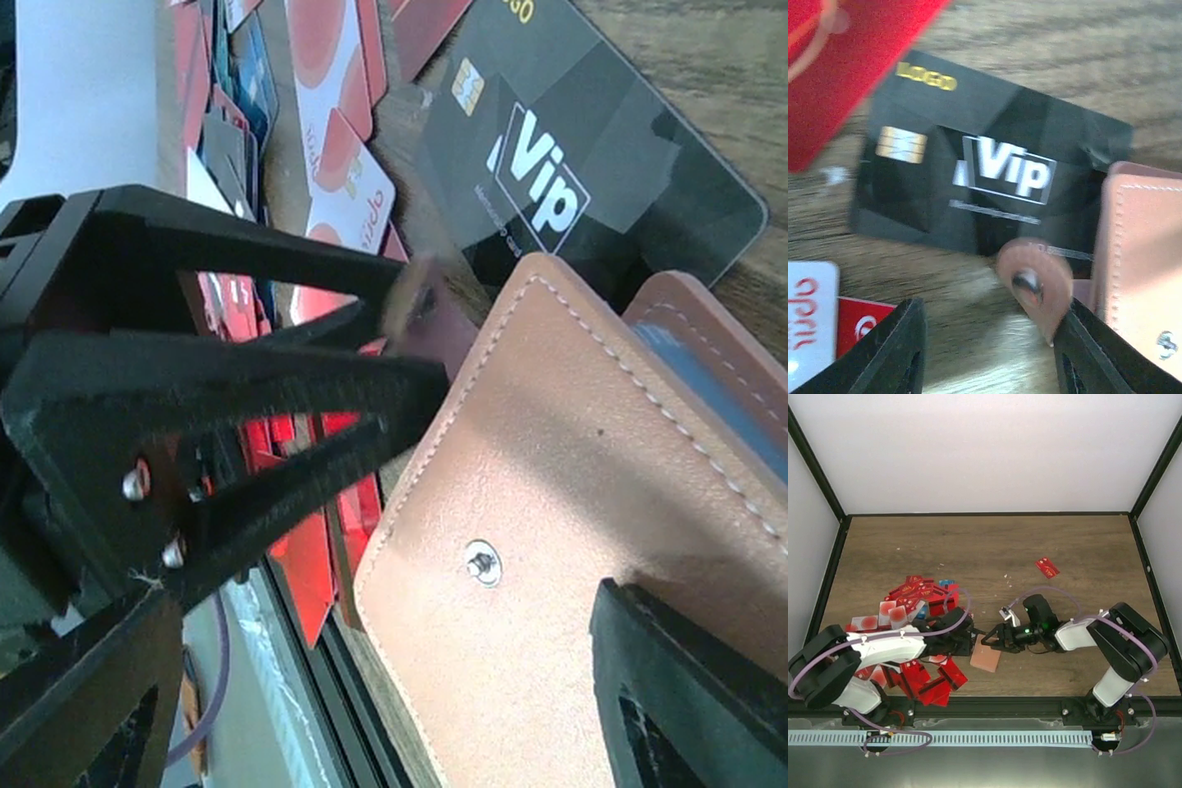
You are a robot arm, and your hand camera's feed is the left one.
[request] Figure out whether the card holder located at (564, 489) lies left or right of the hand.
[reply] right
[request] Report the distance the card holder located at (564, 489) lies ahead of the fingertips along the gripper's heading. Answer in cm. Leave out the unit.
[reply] 1.2
